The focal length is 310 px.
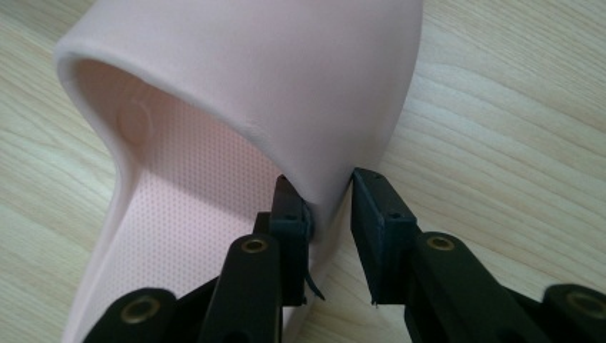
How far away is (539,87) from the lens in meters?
0.15

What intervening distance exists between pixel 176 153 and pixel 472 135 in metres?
0.14

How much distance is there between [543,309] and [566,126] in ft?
0.44

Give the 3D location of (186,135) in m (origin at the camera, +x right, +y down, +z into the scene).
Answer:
(-0.054, -0.017, 0.144)

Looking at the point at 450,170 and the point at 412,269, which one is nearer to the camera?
the point at 412,269

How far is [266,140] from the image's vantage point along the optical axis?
79 mm

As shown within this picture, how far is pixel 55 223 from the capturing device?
0.15 meters

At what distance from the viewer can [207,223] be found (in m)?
0.14

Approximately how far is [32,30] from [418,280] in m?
0.21

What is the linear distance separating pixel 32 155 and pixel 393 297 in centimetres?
18.1

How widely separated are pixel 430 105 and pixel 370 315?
10.6cm

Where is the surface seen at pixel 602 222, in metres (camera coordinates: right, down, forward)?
(0.144, 0.025, 0.149)

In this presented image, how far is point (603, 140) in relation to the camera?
15.0cm

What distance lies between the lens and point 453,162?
15.1 cm

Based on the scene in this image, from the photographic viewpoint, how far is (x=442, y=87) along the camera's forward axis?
15.3cm

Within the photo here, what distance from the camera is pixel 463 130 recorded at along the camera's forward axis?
0.15 metres

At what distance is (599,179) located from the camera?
0.15m

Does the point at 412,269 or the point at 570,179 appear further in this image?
the point at 570,179

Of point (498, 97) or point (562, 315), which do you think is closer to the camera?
point (562, 315)

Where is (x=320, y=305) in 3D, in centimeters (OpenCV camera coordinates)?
(0.9, 6.5, 15.0)

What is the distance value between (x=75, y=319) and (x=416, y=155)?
0.18 metres
